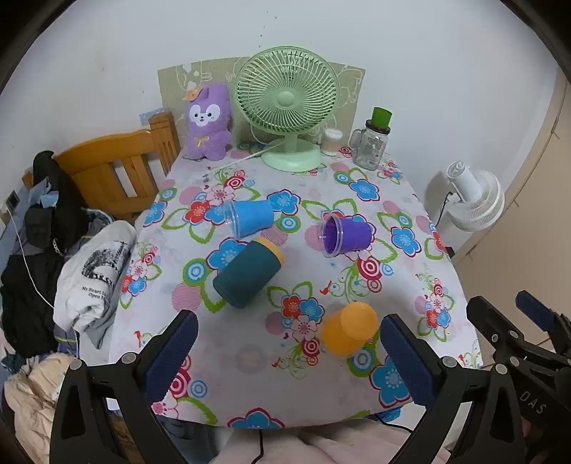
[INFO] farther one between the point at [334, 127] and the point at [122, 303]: the point at [334, 127]
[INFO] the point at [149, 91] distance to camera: 451 millimeters
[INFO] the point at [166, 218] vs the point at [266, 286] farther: the point at [166, 218]
